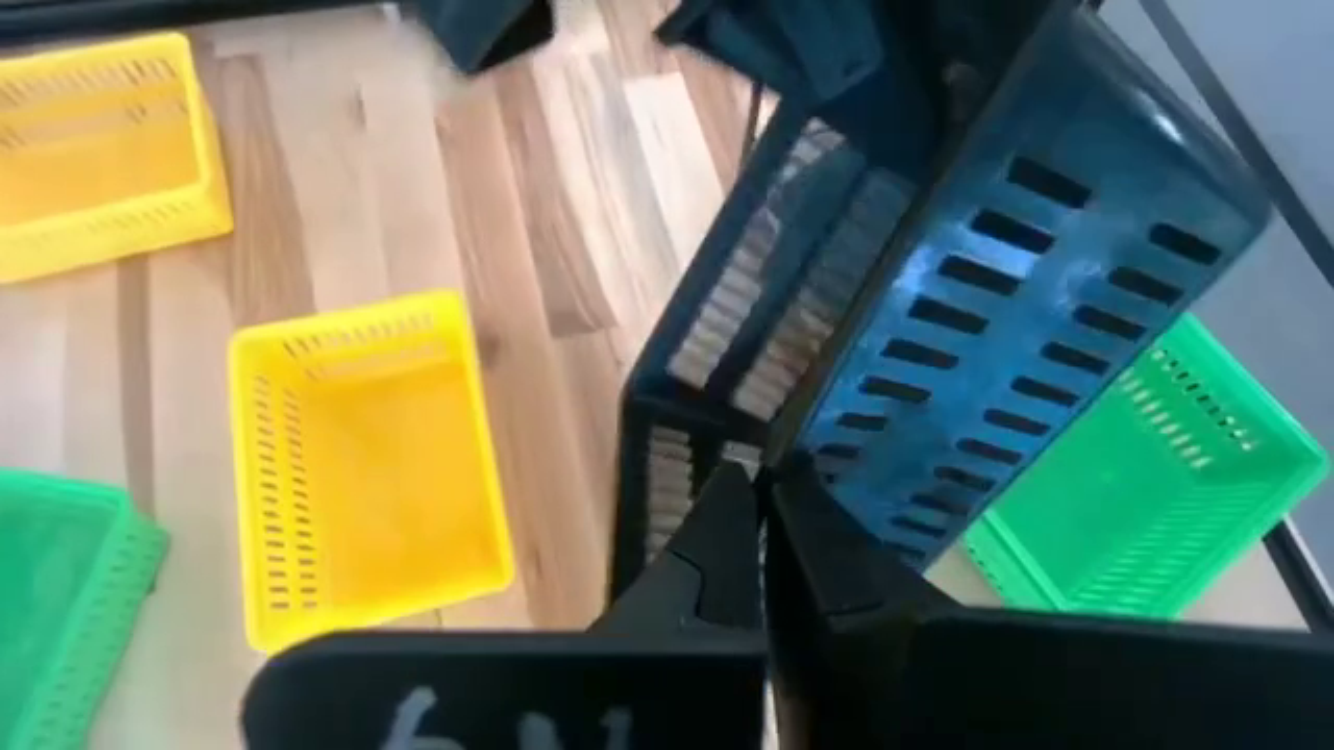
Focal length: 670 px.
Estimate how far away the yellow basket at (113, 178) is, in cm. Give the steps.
Physical span ~ 12.6 cm
Edges: (82, 49), (117, 256)
Apparent span = sqrt((117 - 82)**2 + (256 - 49)**2) = 210 px
Distance = focal length * physical span / apparent span = 670 * 12.6 / 210 = 40.2 cm
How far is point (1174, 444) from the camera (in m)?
0.34
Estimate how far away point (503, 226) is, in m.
0.43
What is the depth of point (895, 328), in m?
0.10
